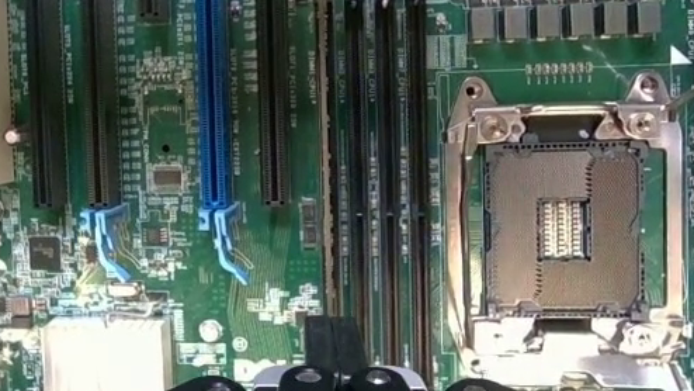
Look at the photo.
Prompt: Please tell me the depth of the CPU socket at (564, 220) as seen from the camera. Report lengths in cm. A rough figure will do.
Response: 19 cm.

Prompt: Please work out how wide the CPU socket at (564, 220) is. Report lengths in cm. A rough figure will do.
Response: 8 cm.

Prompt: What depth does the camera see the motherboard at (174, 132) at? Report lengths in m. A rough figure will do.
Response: 0.20 m.

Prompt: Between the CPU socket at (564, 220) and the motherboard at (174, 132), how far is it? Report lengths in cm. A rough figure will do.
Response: 14 cm.

